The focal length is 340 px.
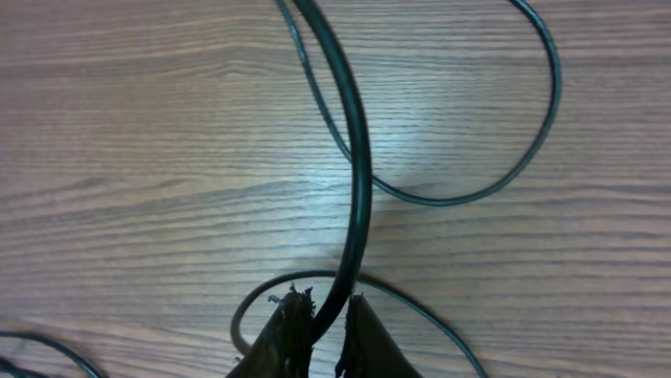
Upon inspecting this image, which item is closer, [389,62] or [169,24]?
[389,62]

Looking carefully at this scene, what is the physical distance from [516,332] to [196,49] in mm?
313

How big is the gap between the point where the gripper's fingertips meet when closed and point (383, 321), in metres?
0.169

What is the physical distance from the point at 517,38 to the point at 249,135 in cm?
20.2

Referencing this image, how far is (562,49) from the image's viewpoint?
8.90 inches

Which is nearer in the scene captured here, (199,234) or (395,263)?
(395,263)

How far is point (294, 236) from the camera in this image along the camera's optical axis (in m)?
0.255

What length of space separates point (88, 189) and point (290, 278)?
18.5 cm

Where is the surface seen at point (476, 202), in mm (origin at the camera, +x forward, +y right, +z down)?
(236, 100, 10)

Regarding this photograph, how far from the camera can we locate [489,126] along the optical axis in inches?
9.20

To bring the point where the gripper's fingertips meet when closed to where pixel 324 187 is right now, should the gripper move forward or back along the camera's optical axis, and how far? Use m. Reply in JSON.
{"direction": "forward", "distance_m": 0.156}

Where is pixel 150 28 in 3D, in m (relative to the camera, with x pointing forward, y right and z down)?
(0.268, -0.145, -0.126)

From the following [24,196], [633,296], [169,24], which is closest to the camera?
[633,296]

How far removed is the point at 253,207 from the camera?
0.260 meters

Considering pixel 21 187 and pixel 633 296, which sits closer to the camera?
pixel 633 296

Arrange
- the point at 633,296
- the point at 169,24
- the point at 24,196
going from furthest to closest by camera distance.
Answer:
the point at 24,196, the point at 169,24, the point at 633,296

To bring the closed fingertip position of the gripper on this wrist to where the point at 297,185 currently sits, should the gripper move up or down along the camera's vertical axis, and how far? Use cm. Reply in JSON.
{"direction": "up", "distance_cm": 3.6}

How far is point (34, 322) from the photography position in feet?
0.951

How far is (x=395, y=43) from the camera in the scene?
241 mm

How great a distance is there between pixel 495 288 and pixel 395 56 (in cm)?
17.7

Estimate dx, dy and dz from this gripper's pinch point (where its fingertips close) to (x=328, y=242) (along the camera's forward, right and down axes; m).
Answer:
(0.157, -0.003, 0.005)

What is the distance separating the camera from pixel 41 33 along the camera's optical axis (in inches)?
11.10

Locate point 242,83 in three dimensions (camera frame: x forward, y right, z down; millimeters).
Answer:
(258, -68, -79)

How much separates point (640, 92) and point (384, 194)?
17.9cm

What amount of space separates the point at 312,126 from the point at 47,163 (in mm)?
230

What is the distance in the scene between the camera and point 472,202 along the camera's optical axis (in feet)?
0.776

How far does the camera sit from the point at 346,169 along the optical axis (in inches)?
9.80
